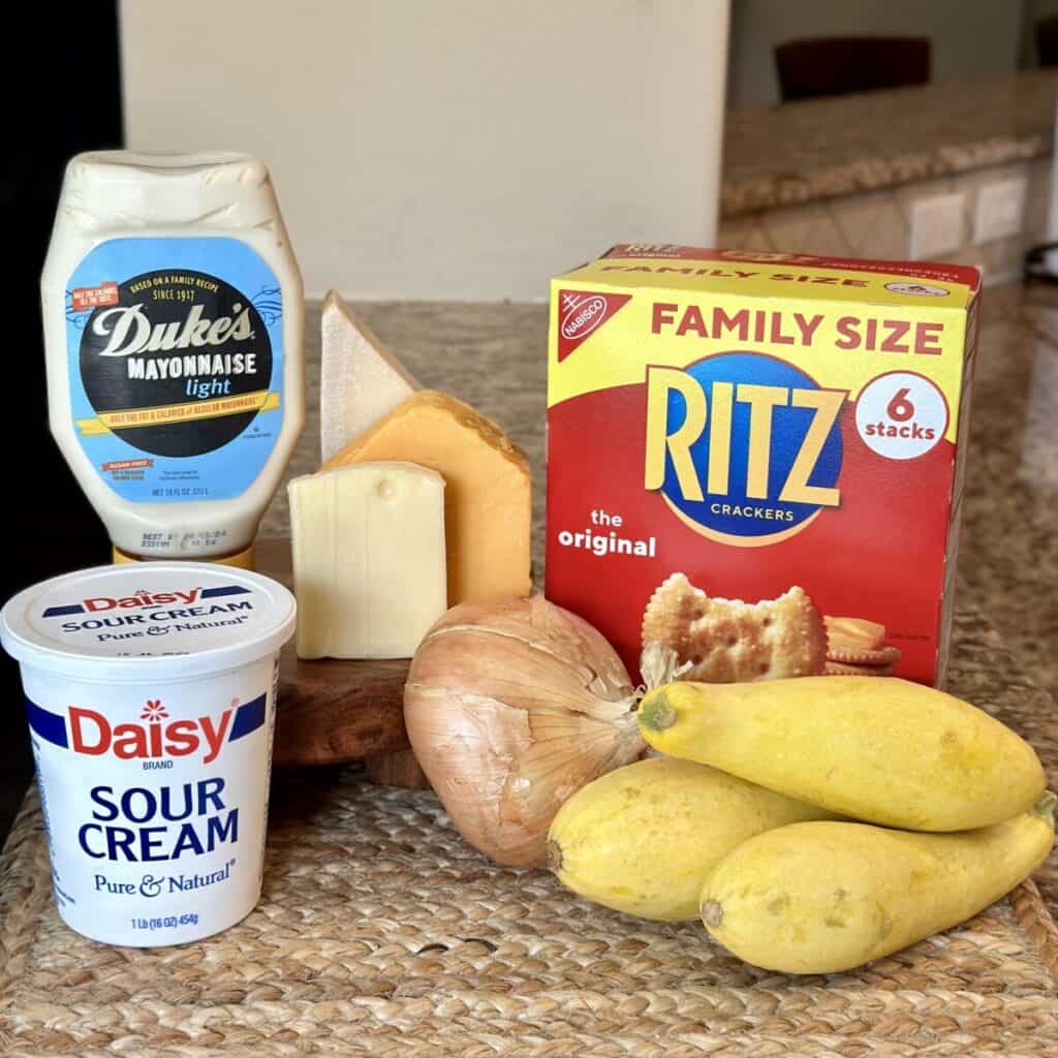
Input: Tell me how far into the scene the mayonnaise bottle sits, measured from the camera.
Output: approx. 92.5 cm
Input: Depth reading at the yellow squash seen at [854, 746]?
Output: approx. 84.4 cm
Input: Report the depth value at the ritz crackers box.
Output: approx. 90.9 cm
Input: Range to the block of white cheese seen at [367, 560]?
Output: approx. 94.8 cm
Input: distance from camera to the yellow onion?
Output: approx. 89.4 cm
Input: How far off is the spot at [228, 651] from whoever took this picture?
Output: approx. 83.4 cm
